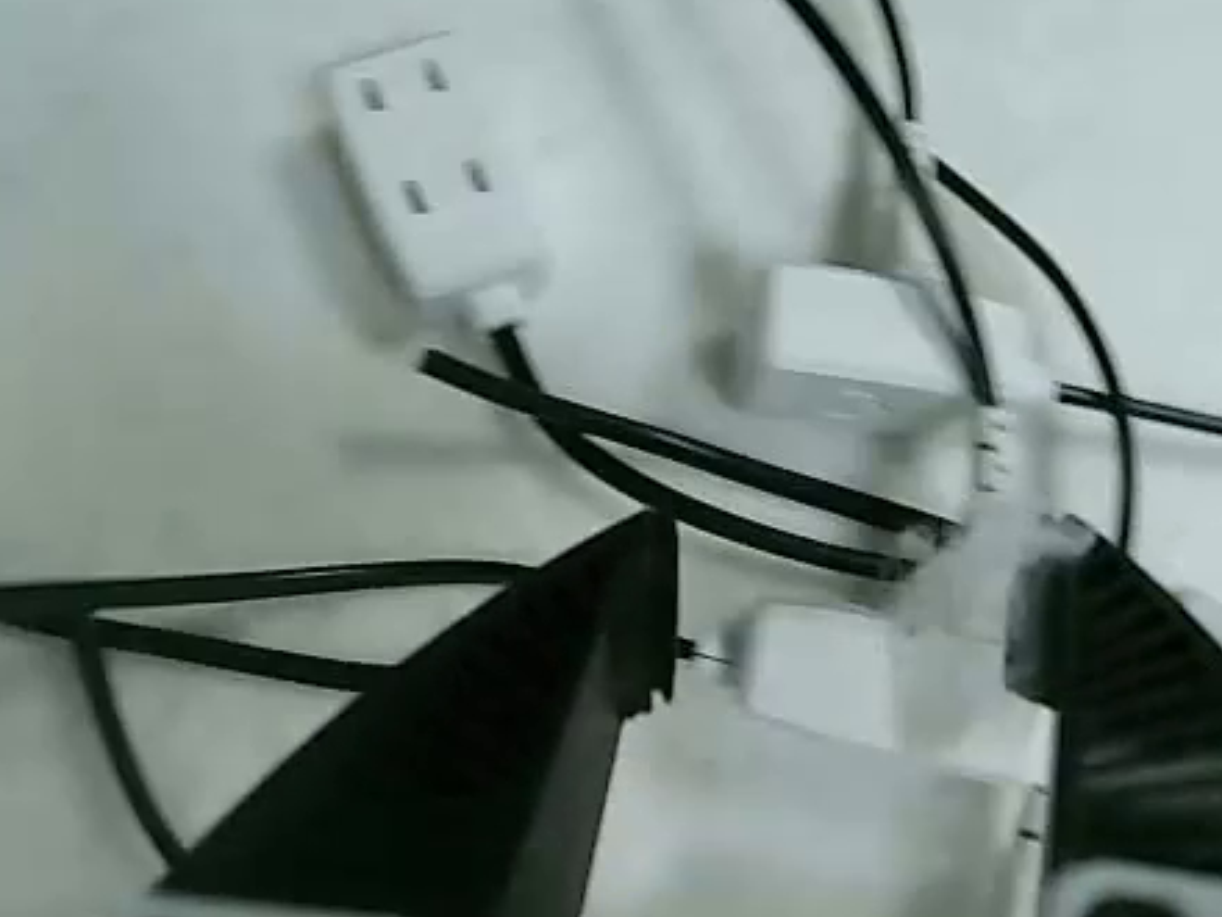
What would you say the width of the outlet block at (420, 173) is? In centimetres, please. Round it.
I'd estimate 3 centimetres.
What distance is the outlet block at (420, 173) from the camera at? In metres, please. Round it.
0.22 metres, roughly.
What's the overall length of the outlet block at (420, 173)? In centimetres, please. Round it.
5 centimetres end to end.
